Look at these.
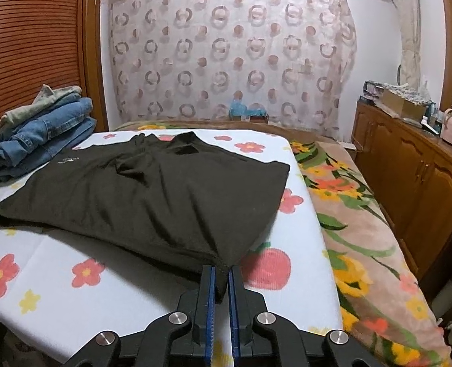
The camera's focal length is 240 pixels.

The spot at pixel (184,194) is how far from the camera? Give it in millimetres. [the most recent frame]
227 millimetres
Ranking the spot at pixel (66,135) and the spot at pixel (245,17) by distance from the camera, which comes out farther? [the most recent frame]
The spot at pixel (245,17)
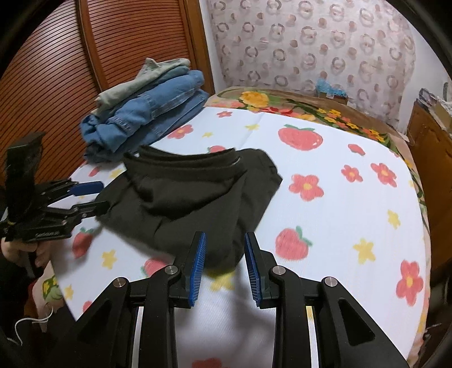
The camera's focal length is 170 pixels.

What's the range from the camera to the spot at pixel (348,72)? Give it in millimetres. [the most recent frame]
1053 millimetres
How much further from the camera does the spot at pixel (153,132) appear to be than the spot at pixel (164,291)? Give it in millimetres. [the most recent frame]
239 millimetres
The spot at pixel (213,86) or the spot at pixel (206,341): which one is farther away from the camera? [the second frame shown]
The spot at pixel (213,86)
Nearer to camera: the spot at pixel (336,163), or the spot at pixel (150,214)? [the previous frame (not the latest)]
The spot at pixel (150,214)
